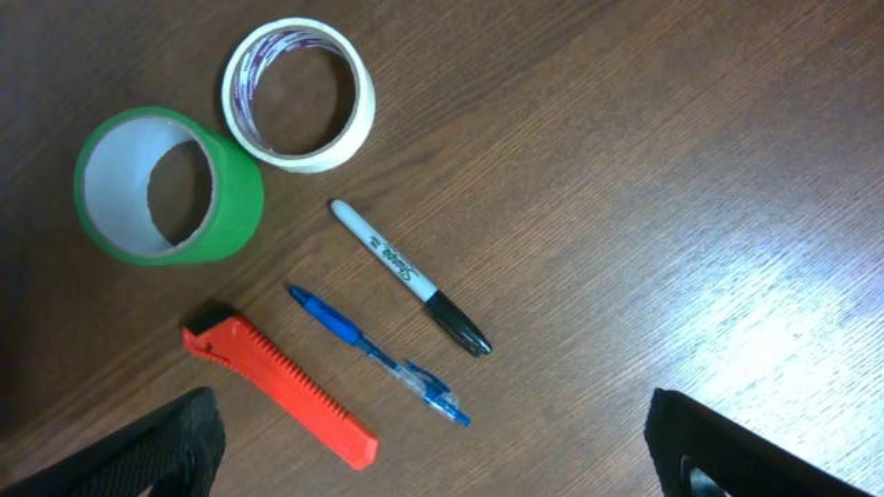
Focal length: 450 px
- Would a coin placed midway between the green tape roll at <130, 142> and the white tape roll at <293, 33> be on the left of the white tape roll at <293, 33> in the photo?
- yes
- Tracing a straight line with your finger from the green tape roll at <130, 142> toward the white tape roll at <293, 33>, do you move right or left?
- right
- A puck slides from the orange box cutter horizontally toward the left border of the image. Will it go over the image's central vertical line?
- no
